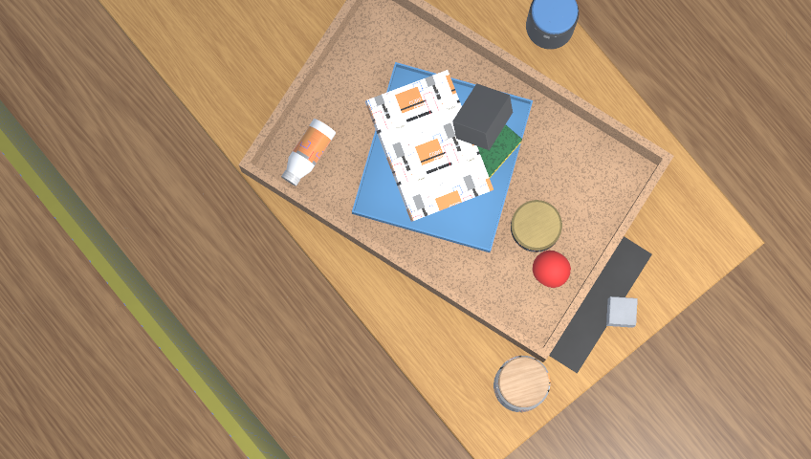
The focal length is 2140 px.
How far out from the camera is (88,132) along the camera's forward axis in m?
4.423

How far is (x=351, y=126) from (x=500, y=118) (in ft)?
0.884

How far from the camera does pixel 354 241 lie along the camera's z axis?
11.693ft

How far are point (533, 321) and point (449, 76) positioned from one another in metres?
0.434

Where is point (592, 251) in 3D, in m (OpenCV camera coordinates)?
(0.314, 0.036, 3.588)

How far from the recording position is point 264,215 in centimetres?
440.2

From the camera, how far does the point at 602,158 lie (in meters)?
3.609

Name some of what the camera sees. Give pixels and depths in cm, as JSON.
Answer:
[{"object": "book", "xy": [427, 146], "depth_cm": 352.6}, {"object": "bottle", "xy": [308, 151], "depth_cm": 356.3}]

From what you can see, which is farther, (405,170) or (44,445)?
(44,445)

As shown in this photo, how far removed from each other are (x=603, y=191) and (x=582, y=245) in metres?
0.098

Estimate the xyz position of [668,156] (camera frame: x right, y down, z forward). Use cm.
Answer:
(43.5, -12.1, 353.7)

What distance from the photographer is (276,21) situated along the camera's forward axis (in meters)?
3.641

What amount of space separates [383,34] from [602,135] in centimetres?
40.9

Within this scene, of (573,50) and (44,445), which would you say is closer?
(573,50)

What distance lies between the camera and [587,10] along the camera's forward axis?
4.462 m

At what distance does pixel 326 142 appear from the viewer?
357.7cm

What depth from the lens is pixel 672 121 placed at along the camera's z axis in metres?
4.432
